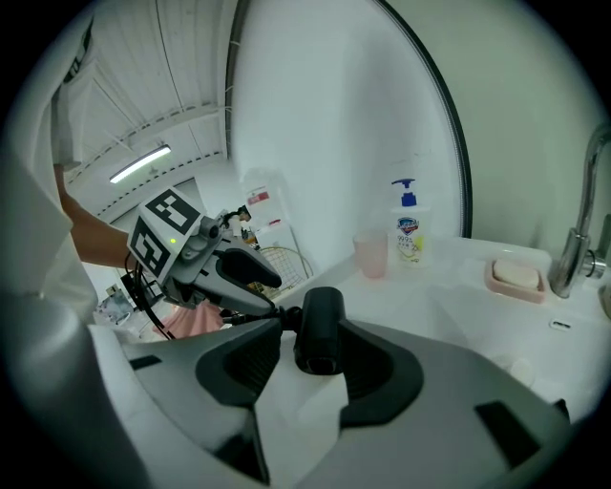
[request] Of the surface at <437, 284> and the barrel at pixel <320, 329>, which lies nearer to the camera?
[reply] barrel at pixel <320, 329>
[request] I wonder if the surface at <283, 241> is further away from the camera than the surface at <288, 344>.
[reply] Yep
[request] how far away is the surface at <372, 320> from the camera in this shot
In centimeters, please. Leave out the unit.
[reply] 22.7
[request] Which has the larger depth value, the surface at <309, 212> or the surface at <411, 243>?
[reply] surface at <309, 212>
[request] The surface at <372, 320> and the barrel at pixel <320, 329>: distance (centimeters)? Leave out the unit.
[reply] 12.3
